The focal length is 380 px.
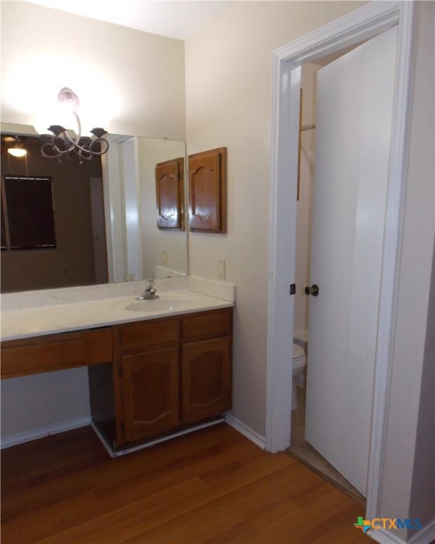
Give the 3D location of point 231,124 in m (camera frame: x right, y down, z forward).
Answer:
(0.08, -0.89, 2.30)

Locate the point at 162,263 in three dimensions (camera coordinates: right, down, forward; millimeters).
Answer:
(-390, -58, 2713)

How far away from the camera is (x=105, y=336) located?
2.00 metres

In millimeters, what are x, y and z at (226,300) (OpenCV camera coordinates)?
(57, 184, 2451)

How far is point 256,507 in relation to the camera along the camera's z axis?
5.92 feet

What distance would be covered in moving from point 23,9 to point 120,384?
2089 millimetres

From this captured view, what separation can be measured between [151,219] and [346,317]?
1.46 meters

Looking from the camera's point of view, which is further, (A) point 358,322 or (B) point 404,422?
(A) point 358,322

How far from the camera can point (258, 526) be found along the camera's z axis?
1690 millimetres

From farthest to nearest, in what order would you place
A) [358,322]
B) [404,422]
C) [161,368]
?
[161,368]
[358,322]
[404,422]

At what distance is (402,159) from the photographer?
142 centimetres

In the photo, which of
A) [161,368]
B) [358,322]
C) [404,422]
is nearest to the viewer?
[404,422]

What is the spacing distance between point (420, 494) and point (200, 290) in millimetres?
1685

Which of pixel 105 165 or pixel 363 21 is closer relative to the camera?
pixel 363 21

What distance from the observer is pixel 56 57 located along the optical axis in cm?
217

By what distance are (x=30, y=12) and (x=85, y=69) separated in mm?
366

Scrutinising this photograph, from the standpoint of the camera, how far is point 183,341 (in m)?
2.27

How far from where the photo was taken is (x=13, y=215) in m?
2.17

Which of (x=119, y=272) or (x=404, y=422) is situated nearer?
(x=404, y=422)

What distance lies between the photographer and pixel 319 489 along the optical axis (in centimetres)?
192

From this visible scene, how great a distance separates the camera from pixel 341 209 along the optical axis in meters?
1.91

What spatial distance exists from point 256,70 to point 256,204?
28.3 inches

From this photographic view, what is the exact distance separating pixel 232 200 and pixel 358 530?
5.86 feet
